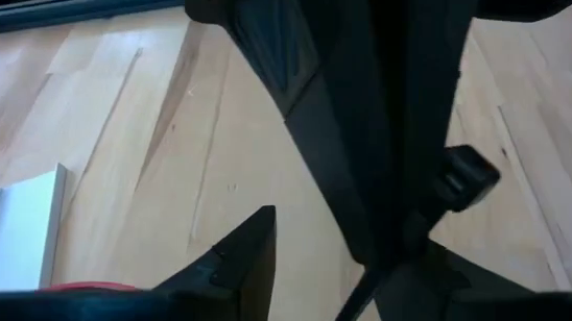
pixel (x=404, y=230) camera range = 7.8 centimeters
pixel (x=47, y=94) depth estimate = 30.5 centimeters
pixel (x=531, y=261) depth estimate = 16.0 centimeters
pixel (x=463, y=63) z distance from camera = 23.6 centimeters
